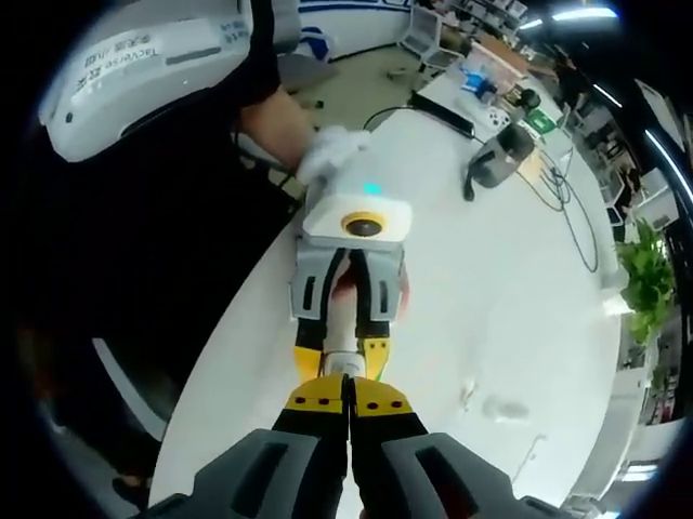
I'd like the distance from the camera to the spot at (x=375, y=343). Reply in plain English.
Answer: It's roughly 171 mm from the lens.
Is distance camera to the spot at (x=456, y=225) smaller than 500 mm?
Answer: Yes
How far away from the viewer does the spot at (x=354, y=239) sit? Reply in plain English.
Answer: Approximately 170 mm.
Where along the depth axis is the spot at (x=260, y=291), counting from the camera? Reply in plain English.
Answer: About 232 mm.
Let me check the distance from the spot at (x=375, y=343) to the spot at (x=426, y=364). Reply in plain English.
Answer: About 123 mm apart.
